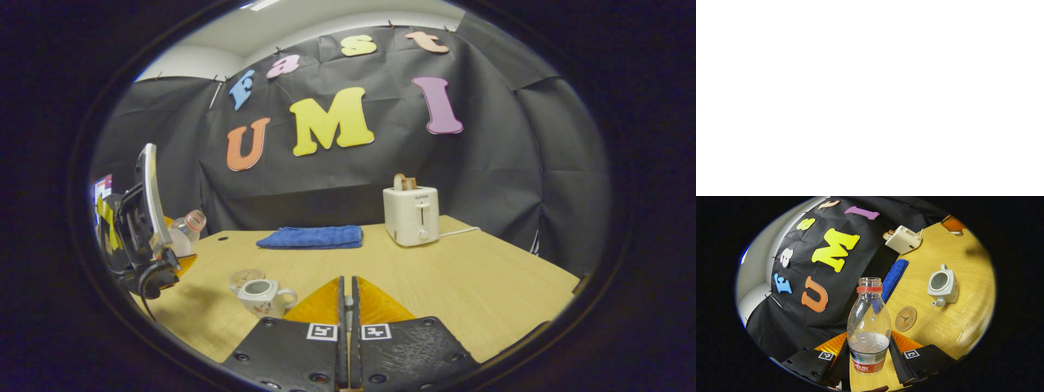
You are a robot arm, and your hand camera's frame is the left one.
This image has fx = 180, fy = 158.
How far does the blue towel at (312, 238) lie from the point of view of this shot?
The blue towel at (312, 238) sits about 56.8 centimetres away.
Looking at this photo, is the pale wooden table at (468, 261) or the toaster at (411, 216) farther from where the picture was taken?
The toaster, it's more distant.
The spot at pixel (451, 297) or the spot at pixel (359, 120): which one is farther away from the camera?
The spot at pixel (359, 120) is deeper.
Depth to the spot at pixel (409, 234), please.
Maybe 45.6 centimetres.
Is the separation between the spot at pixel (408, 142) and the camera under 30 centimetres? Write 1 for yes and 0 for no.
0
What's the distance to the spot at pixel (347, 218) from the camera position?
Maybe 78.8 centimetres.
